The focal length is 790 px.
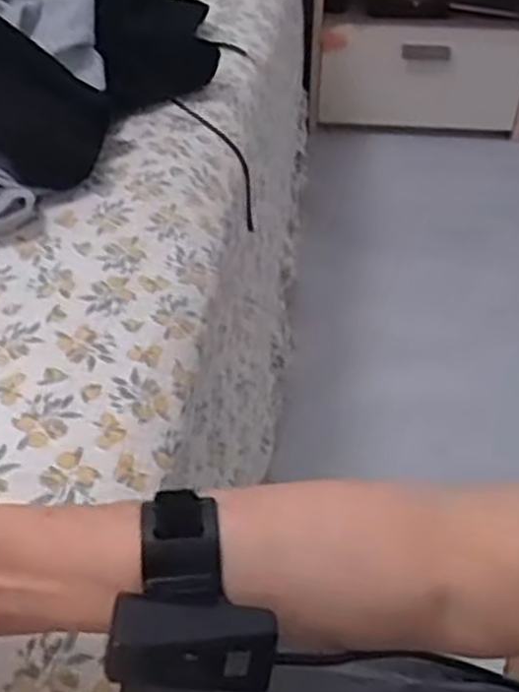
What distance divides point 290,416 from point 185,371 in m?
0.660

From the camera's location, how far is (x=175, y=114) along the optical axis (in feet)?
2.718

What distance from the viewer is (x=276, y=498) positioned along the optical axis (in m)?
0.386

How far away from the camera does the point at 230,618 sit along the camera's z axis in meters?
0.337

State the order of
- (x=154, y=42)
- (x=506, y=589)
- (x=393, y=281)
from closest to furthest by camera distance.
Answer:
(x=506, y=589) → (x=154, y=42) → (x=393, y=281)

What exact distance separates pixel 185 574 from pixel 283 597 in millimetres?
45

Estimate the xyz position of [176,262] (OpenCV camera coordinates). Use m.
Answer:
(-0.071, -0.072, 0.673)

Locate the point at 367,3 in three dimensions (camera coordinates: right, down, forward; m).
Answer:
(0.221, -0.700, 1.574)

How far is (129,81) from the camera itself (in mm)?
826

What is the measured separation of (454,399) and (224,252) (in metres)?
0.717

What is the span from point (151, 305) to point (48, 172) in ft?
0.619

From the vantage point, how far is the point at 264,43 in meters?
1.014

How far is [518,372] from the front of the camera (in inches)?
53.16

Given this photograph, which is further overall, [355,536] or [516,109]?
[516,109]

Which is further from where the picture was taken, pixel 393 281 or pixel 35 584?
pixel 393 281

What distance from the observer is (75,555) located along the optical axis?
0.364 metres

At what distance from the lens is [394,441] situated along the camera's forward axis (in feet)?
4.221

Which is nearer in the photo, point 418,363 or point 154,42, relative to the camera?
point 154,42

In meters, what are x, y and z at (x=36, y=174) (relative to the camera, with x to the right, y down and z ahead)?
(-0.204, -0.157, 0.713)

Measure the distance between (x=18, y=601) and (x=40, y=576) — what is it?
1.5 centimetres

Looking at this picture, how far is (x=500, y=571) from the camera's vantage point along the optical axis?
0.335 m

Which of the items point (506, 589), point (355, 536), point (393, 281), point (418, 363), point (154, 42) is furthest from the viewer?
point (393, 281)
